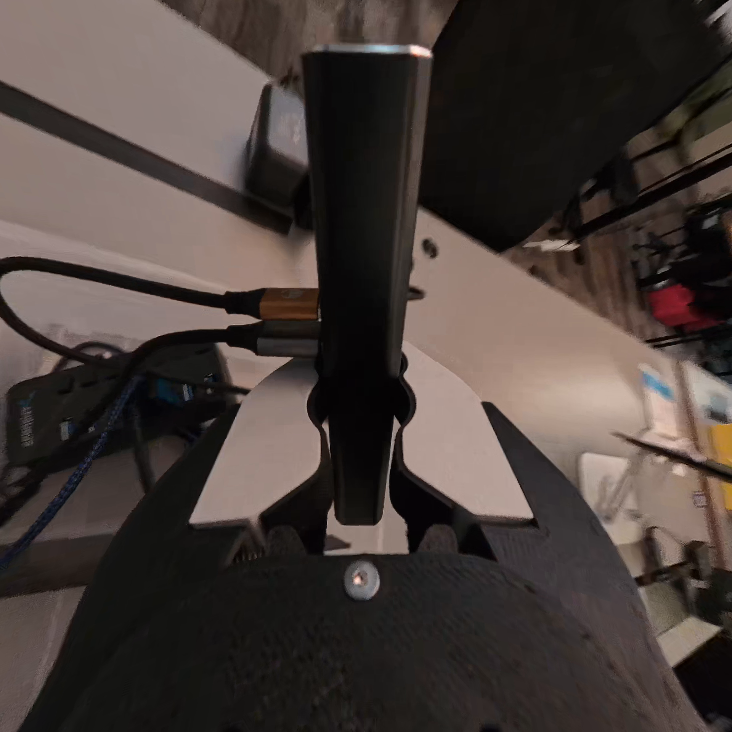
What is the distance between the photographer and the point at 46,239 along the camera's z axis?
208 millimetres

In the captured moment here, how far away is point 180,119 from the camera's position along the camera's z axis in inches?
10.69

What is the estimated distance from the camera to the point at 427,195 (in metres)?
0.591

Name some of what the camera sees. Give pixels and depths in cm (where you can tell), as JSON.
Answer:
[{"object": "black USB hub", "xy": [364, 198], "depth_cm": 6.8}, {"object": "orange-sleeved plug", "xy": [291, 305], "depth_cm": 9.6}, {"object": "blue braided cable", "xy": [63, 494]}]

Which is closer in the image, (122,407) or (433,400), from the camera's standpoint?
(433,400)

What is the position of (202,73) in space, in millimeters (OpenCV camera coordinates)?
(-155, -276, 290)

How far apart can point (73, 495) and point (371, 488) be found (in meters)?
0.200

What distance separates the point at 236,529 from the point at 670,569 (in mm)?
1060

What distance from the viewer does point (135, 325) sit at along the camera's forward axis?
22.6cm

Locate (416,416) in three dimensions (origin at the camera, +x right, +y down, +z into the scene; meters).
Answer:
(0.015, 0.015, 0.089)

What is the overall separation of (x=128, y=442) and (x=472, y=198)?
0.678 meters

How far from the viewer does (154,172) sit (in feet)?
0.825

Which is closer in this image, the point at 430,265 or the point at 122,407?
the point at 122,407

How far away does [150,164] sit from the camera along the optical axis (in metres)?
0.252

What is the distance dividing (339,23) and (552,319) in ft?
6.019

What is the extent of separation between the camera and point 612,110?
1.713 feet

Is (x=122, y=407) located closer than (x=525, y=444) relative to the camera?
No

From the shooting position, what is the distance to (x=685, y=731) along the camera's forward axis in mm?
39
